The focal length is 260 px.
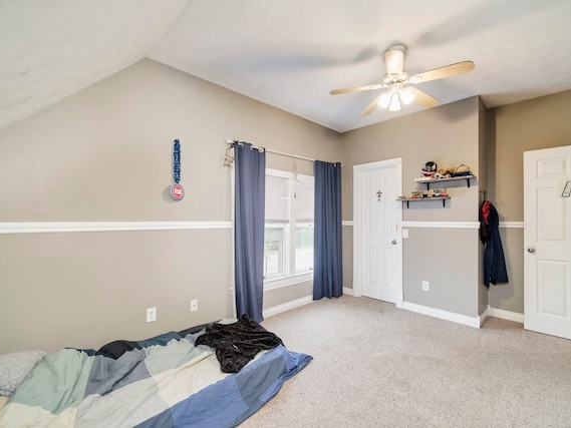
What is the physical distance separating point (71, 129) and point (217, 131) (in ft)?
4.16

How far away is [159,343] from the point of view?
7.22 ft

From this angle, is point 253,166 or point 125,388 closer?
point 125,388

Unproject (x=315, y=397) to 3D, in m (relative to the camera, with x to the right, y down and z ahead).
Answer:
(0.22, 1.33, 1.88)

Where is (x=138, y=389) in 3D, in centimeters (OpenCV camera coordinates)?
(-91, 109, 163)

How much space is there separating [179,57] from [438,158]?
3.24 m

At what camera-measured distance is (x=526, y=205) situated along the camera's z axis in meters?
2.99

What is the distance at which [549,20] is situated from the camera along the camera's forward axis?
6.20 feet

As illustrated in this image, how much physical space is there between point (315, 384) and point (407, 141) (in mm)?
3257

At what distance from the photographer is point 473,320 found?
308 cm

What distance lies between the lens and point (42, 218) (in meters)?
1.98

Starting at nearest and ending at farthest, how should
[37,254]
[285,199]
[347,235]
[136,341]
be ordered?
[37,254]
[136,341]
[285,199]
[347,235]

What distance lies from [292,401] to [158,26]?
9.57ft

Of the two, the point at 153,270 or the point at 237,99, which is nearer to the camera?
the point at 153,270

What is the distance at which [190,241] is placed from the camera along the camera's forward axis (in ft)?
8.85

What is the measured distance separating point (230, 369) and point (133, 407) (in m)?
0.59

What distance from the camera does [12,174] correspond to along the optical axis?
1.88 metres

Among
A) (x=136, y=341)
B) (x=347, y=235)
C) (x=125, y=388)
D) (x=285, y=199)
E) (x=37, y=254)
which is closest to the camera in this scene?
(x=125, y=388)

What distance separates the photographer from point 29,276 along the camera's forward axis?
1.93m

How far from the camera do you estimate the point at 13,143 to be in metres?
1.88

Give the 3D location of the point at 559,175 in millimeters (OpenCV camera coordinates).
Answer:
(2974, -414, 2783)

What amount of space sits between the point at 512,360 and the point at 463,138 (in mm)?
2425

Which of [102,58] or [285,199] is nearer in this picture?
[102,58]
